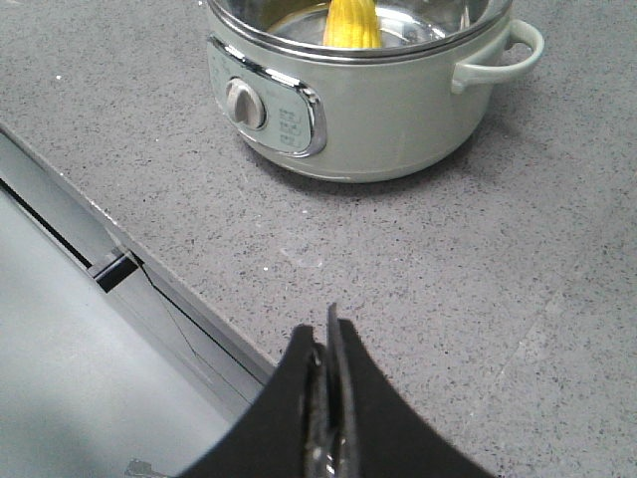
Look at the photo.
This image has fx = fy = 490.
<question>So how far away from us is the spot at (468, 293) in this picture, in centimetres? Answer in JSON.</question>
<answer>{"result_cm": 36.4}</answer>
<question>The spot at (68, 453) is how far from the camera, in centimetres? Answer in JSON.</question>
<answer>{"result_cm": 92.9}</answer>
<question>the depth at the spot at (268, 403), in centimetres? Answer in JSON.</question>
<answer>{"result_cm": 8.0}</answer>
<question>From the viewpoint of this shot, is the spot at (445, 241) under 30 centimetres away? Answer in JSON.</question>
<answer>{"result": false}</answer>
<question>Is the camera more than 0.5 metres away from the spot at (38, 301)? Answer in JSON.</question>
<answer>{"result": true}</answer>
